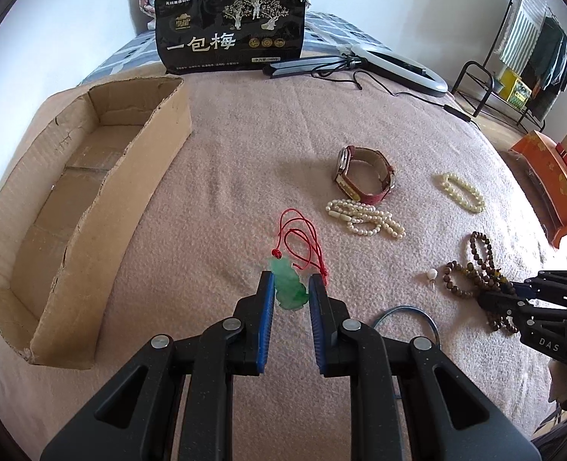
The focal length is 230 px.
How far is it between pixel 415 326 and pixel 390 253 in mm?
62

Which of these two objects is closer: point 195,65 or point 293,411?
point 293,411

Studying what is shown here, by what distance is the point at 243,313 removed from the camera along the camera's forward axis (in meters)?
0.08

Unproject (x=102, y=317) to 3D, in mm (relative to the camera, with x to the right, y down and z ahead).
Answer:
(-131, 64, 123)

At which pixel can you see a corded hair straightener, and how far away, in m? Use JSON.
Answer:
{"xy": [308, 65], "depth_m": 0.307}

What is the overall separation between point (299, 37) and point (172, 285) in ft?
1.22

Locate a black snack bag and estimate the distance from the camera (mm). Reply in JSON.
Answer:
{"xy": [230, 30], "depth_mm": 252}

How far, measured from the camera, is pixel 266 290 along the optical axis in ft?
0.32

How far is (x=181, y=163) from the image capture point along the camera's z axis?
0.20 meters

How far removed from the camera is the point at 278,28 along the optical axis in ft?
0.84

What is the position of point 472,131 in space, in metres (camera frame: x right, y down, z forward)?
(0.369, -0.188, 0.315)

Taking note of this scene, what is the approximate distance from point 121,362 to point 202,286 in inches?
3.37

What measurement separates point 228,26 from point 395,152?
306mm

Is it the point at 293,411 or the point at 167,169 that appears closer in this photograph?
the point at 293,411

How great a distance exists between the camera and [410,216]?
191 millimetres

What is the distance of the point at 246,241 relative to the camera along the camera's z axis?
16.7cm

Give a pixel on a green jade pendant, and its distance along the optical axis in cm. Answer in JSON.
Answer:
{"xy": [288, 286], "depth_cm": 11.4}

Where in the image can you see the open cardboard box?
(80, 193)

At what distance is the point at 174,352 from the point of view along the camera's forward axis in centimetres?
6.4

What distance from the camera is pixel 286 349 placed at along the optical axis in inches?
5.23

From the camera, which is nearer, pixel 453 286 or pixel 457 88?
pixel 453 286
